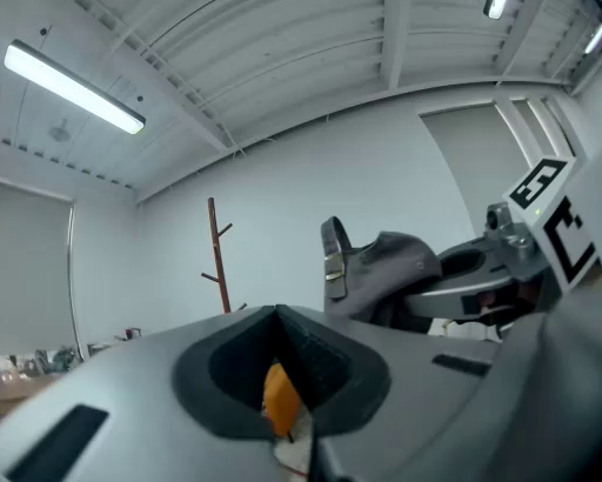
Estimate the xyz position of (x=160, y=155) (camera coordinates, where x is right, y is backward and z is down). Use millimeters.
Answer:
(-1740, -1633, -1053)

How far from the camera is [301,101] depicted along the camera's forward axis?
156.2 cm

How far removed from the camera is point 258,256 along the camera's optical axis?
176.8 cm

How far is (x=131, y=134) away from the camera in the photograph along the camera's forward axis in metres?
1.150

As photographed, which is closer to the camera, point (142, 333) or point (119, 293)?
point (119, 293)

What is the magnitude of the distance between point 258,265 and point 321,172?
1.140m

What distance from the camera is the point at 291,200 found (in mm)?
1741

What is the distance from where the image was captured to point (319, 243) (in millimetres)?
1649

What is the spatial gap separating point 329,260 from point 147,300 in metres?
3.075

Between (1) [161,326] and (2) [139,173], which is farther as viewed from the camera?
(1) [161,326]

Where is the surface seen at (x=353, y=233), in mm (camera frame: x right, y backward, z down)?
(472, -1595, -65)

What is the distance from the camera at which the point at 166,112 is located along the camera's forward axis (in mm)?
1127

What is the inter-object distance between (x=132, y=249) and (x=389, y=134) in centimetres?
378.5

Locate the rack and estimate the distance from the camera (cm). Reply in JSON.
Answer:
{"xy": [216, 249], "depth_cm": 75.9}

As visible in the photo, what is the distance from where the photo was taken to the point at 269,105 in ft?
4.926

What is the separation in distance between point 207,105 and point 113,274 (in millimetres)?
2561

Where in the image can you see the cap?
(395,263)

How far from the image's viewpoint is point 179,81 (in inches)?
35.43

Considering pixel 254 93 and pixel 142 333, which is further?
pixel 142 333
